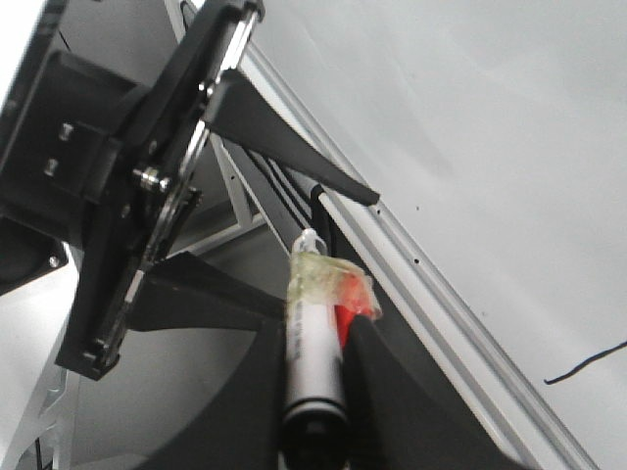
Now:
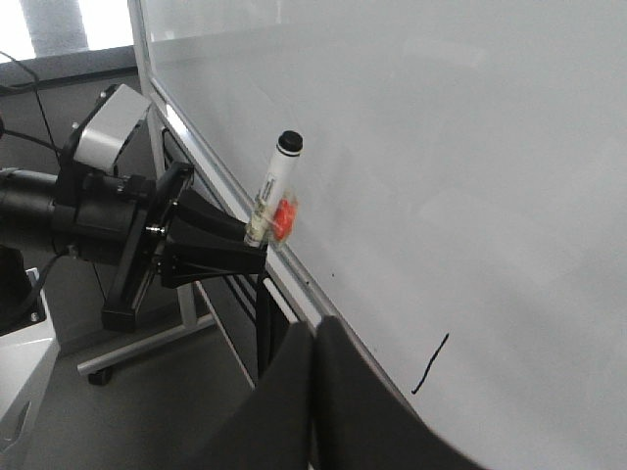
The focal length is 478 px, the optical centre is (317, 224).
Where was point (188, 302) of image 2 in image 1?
[241, 201]
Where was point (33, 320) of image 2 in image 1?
[53, 266]
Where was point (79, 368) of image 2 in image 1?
hidden
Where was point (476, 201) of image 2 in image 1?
out of view
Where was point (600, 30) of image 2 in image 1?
out of view
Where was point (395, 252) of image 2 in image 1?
[539, 192]
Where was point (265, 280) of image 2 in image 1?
[321, 196]
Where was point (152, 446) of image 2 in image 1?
[221, 342]
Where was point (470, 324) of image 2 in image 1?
out of view
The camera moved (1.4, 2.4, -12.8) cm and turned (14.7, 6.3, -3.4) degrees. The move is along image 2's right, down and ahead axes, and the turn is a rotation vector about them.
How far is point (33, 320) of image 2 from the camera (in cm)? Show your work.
Same point in image 1: (53, 266)
Lens distortion: small
Without the rotation = (53, 266) rotated by (-14.7, -6.3, 3.4) degrees = (-45, 383)
Parallax in x = -45 - 33 = -78 px
Pixels from centre = -45 - 317 = -362 px
Depth = (focal length * move right - pixels from centre * move ahead) / parallax = (478 * 1.4 - (-362) * (-12.8)) / (-78) = (669.2 - 4633.6) / (-78) = -3964.4 / (-78) = 50.8 cm
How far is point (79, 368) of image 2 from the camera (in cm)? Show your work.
Same point in image 1: hidden, so can't triangulate
Depth ≈ 125.7 cm
